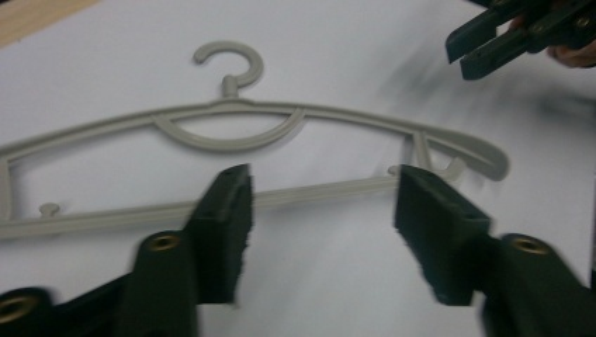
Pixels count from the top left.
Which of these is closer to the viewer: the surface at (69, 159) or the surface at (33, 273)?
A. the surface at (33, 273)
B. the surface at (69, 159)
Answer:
A. the surface at (33, 273)
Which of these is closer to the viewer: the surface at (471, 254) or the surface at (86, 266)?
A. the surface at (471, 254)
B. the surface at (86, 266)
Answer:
A. the surface at (471, 254)
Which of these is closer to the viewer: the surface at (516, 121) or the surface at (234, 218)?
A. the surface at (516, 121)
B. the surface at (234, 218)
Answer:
B. the surface at (234, 218)
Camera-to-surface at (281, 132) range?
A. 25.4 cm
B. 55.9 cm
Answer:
A. 25.4 cm
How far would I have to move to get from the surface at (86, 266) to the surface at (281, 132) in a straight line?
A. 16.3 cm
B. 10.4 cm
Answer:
A. 16.3 cm
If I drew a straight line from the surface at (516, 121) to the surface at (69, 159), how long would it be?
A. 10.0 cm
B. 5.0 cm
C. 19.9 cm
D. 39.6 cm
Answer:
D. 39.6 cm
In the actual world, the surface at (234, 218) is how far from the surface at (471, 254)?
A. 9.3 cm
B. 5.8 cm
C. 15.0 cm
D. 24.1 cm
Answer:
B. 5.8 cm
